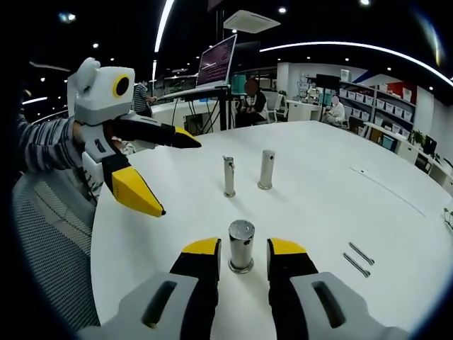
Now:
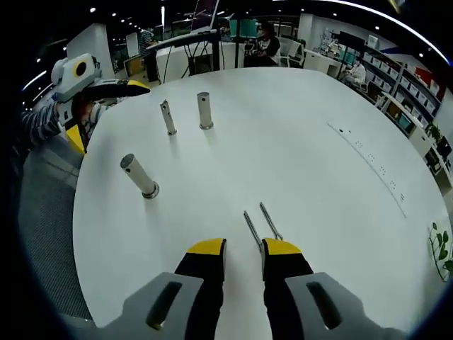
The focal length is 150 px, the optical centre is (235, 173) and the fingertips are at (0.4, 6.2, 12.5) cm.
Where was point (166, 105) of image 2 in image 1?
[232, 162]
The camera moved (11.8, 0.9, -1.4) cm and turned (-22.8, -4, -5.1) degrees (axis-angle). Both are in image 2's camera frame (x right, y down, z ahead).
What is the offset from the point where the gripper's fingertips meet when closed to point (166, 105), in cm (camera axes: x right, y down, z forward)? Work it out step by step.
Match in image 1: (232, 162)
Lens distortion: too large to triangulate
Depth by eye ≈ 19.7 cm
Right of the camera ≈ -10.7 cm
Down from the camera ≈ -10.5 cm
From the fingertips = (right, down, depth) − fingertips = (-10.7, -10.5, 19.7) − (0.4, 6.2, 12.5) = (-11.1, -16.7, 7.2) cm
Between the fingers? no
